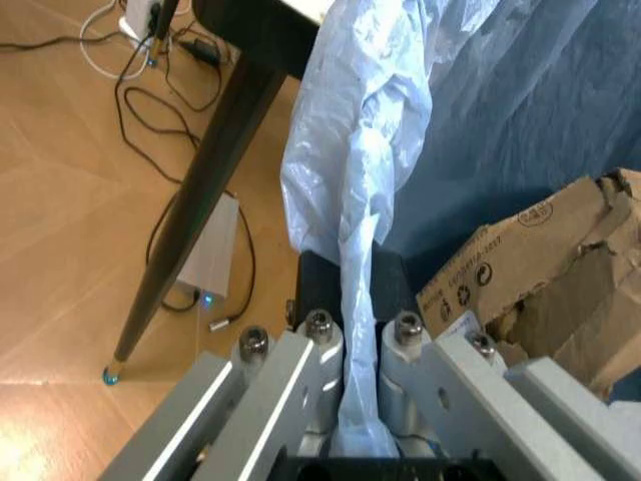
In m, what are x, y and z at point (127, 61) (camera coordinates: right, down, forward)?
(-0.600, -0.431, 1.005)

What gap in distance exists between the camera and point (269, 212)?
3.660 ft

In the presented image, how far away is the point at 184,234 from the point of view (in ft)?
1.419

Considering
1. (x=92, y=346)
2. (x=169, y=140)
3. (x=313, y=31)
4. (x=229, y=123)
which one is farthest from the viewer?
(x=169, y=140)

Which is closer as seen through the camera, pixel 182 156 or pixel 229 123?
pixel 229 123

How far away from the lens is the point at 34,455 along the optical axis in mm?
597

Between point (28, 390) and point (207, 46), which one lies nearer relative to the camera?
point (28, 390)

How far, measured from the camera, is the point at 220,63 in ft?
4.040

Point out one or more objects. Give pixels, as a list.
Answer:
- bag [353,301]

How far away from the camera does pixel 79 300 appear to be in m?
0.718

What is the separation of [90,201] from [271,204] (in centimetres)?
52.4

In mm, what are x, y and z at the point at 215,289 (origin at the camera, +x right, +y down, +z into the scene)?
(-275, 89, 865)

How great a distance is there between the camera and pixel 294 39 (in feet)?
0.707

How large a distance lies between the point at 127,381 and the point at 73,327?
0.143 m

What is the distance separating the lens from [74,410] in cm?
64.9

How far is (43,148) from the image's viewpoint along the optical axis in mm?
782

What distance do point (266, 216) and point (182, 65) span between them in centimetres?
50.1

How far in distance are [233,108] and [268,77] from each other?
0.050m
